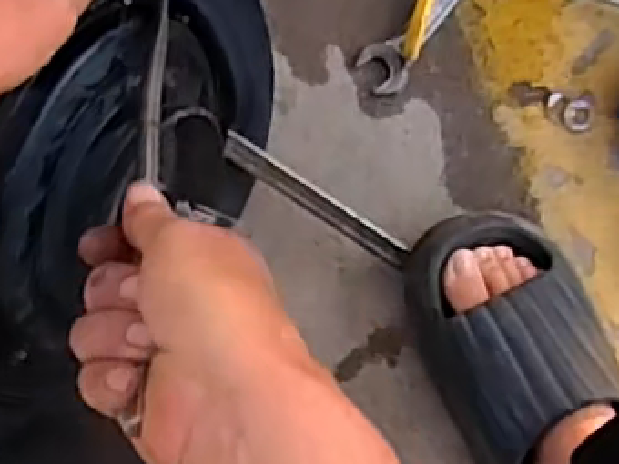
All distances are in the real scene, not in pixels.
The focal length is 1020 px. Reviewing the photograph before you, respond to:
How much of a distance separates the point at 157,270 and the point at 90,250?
0.06 metres

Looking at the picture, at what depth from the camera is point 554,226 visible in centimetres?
75.0

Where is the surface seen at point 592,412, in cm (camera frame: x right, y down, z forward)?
(17.9, 11.4, 65.7)

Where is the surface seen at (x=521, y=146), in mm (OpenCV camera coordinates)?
(158, -64, 763)

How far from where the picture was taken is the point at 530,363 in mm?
669

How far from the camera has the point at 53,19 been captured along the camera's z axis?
1.384 ft

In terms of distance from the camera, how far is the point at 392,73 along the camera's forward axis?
2.487ft

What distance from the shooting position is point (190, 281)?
0.35 m

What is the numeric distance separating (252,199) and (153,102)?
27.8cm

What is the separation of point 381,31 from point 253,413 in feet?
1.61

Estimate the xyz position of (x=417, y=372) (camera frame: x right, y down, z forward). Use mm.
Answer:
(77, 100, 737)

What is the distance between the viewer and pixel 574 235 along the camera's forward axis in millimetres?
751

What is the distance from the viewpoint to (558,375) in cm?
66.8

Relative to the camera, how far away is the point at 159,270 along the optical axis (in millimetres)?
363

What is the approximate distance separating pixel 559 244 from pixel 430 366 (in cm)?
13.2

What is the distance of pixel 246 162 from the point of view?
0.71m

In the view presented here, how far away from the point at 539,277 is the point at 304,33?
0.827 feet

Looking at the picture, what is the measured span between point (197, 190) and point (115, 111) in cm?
10.7
